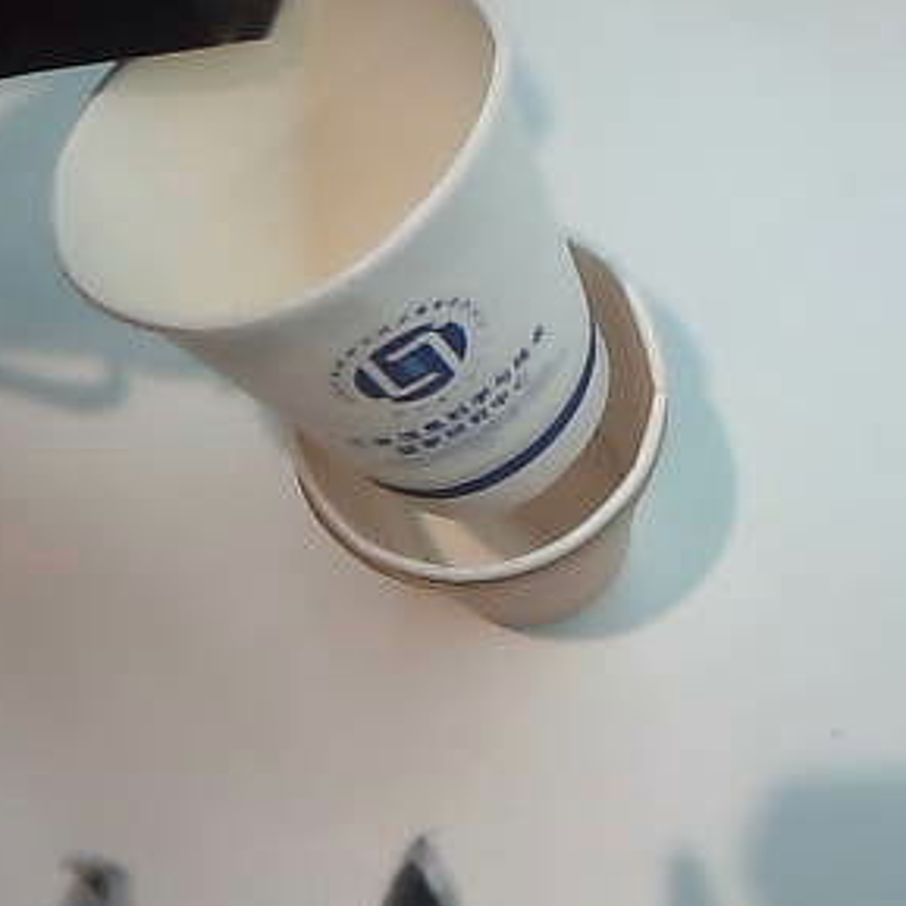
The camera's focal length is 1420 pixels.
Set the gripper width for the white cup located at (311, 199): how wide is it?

6.6 centimeters.

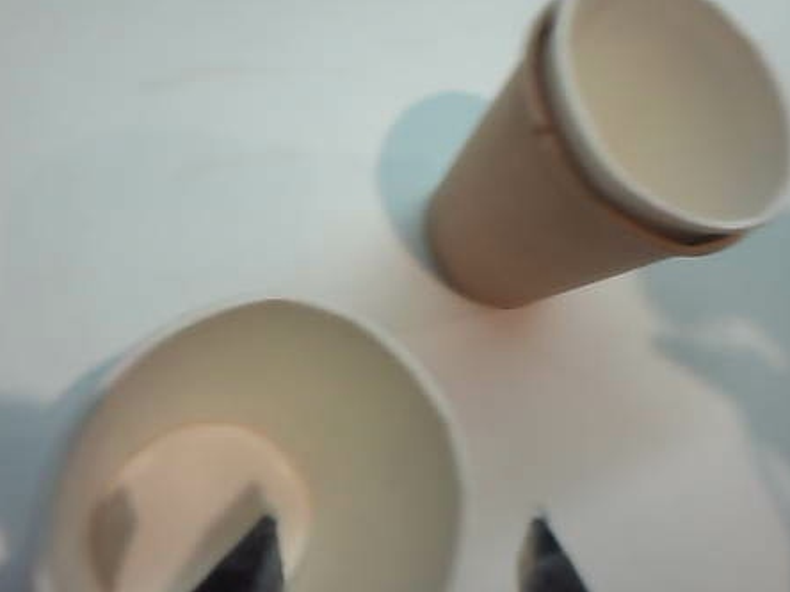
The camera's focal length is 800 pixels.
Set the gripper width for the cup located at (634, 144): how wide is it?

7.0 centimeters.

